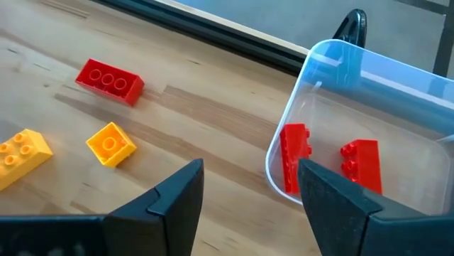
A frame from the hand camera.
In which lateral direction, left or right, does the small orange block located at x=111, y=145 sit relative to the gripper? Left
How much more forward travel do the fingers need to be level with the small orange block located at x=111, y=145? About 11.6 cm
How far left or right should I steer the arm to line up with the red three-stud block located at x=295, y=148? Right 4.9 cm
Find: distance between gripper tips and the yellow block located at x=25, y=151. About 24.8 cm
